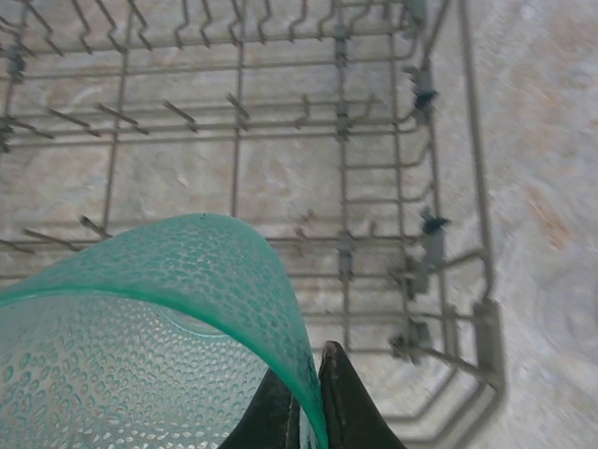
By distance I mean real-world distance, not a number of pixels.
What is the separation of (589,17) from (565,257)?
0.778ft

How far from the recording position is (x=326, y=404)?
7.2cm

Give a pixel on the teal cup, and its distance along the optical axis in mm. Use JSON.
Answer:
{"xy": [126, 329], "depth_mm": 123}

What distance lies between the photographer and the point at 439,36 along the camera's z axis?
378mm

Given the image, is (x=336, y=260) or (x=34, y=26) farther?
(x=34, y=26)

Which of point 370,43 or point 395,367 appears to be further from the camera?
point 370,43

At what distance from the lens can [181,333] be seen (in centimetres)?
13.0

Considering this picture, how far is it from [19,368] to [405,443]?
287mm

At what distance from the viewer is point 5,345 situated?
0.094 metres

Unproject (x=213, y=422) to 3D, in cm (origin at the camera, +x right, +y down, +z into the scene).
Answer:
(-2.6, 6.1, 12.4)

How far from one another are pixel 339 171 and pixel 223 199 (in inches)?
4.22

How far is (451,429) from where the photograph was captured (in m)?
0.301

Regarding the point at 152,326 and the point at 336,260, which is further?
the point at 336,260

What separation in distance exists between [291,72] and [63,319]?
1.084 feet

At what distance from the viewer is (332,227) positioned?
0.345 meters

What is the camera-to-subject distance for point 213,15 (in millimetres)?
406

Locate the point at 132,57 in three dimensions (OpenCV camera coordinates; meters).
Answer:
(-0.171, -0.171, 0.403)

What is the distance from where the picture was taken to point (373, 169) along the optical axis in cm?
35.3
